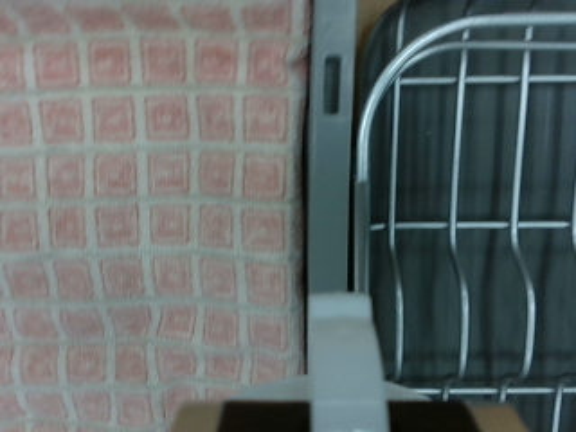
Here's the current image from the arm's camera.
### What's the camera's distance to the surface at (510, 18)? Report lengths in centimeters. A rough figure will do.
The depth of the surface at (510, 18) is 20 centimeters.

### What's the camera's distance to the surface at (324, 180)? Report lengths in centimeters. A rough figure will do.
The depth of the surface at (324, 180) is 21 centimeters.

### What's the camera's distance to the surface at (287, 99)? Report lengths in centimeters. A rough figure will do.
The depth of the surface at (287, 99) is 22 centimeters.

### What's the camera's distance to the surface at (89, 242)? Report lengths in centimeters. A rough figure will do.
The depth of the surface at (89, 242) is 24 centimeters.

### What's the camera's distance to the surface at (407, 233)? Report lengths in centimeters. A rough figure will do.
The depth of the surface at (407, 233) is 31 centimeters.

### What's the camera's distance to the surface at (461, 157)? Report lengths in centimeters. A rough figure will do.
The depth of the surface at (461, 157) is 30 centimeters.

